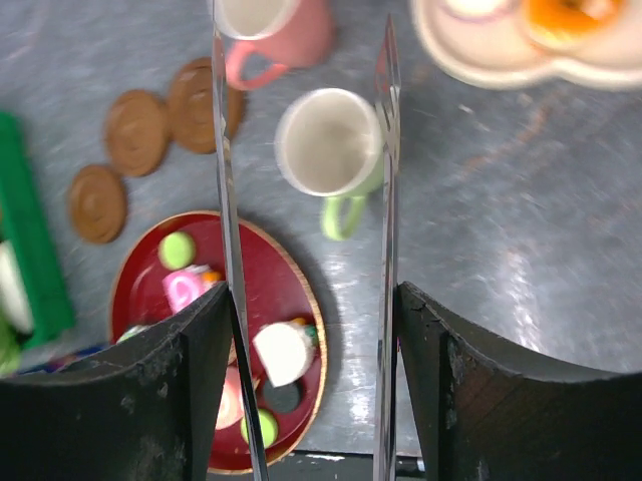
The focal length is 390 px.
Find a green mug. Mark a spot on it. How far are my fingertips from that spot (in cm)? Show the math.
Where the fingertips would meet: pixel (313, 288), depth: about 14.9 cm
Green mug: pixel (326, 144), depth: about 35.8 cm
Forward = object depth - fingertip depth = 35.8 - 14.9 = 20.9 cm
Right of the fingertips: about 0.9 cm
Down from the fingertips: about -10.6 cm
Straight-line distance = sqrt(forward^2 + right^2 + down^2) = sqrt(20.9^2 + 0.9^2 + (-10.6)^2) = 23.5 cm
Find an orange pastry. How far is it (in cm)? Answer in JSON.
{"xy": [567, 15], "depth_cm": 29.1}
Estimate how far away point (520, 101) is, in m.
0.337
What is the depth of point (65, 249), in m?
0.572
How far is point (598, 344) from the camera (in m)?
0.324
